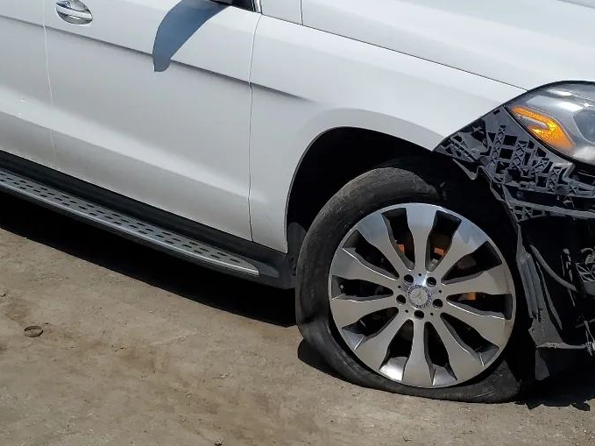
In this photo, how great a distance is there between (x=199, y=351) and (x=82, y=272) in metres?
1.01

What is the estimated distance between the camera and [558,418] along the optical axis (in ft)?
12.2

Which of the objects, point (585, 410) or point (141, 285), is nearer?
point (585, 410)

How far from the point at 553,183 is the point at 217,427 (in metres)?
1.30

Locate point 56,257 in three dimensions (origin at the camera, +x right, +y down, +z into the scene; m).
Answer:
(-1.08, 0.15, 5.22)

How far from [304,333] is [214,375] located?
366 millimetres

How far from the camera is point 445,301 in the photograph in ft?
11.8

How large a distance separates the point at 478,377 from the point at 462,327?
167mm

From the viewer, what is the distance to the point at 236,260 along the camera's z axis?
4.12 metres

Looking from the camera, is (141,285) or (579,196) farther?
(141,285)

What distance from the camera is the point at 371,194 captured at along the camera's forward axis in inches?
142

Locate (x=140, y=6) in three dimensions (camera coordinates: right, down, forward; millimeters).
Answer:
(-576, -796, 4218)

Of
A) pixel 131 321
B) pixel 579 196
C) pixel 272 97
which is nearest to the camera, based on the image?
pixel 579 196

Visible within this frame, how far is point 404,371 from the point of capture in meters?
3.78

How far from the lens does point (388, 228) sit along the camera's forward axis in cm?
360

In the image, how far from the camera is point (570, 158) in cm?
322

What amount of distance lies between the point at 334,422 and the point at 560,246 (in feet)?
3.02

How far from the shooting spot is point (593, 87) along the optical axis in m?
3.29

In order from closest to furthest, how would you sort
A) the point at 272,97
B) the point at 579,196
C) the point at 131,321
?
1. the point at 579,196
2. the point at 272,97
3. the point at 131,321

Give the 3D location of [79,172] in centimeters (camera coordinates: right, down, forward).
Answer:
(-88, -21, 466)

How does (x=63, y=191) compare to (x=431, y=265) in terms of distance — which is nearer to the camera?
(x=431, y=265)

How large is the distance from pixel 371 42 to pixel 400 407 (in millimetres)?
1175

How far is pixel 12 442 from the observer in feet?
11.7
